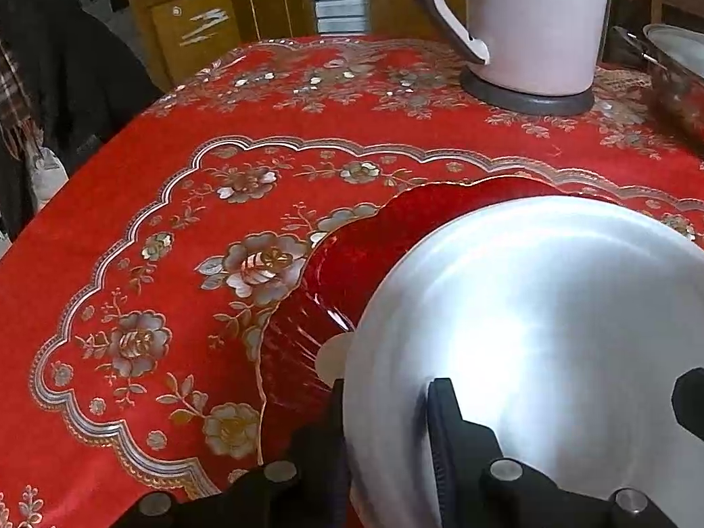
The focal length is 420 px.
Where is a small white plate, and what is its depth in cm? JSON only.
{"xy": [333, 359], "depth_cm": 14.6}
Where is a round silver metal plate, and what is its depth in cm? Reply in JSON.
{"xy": [561, 355], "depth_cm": 13.6}
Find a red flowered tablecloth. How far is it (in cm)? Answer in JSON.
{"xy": [142, 261], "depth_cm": 25.2}
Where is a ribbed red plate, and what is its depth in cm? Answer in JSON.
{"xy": [331, 274], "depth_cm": 17.0}
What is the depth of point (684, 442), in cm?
10.6
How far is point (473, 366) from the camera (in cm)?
13.1
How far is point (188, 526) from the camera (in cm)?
6.4
